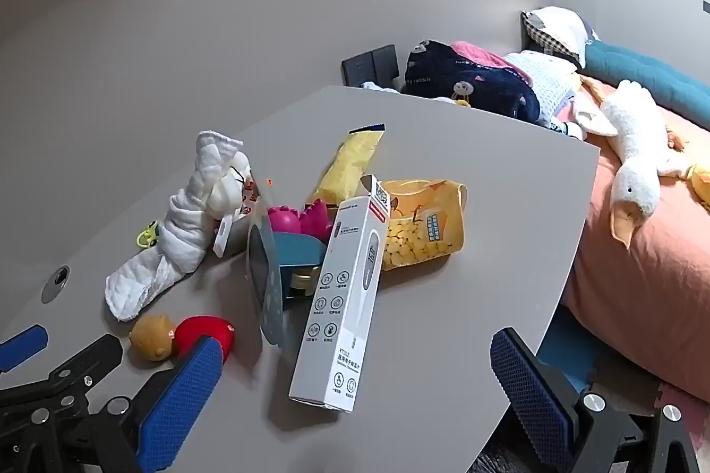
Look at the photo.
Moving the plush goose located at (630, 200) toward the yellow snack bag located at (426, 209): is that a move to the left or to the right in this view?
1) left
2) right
1
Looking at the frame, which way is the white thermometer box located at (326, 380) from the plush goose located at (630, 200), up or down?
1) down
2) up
1
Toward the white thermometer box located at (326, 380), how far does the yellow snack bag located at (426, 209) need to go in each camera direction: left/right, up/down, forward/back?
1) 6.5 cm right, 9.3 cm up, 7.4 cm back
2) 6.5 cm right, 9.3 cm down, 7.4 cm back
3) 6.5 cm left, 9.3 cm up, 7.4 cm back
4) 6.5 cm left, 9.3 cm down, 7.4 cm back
4
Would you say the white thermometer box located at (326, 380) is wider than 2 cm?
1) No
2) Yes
2
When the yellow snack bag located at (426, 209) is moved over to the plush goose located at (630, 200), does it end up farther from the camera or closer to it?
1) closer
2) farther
2
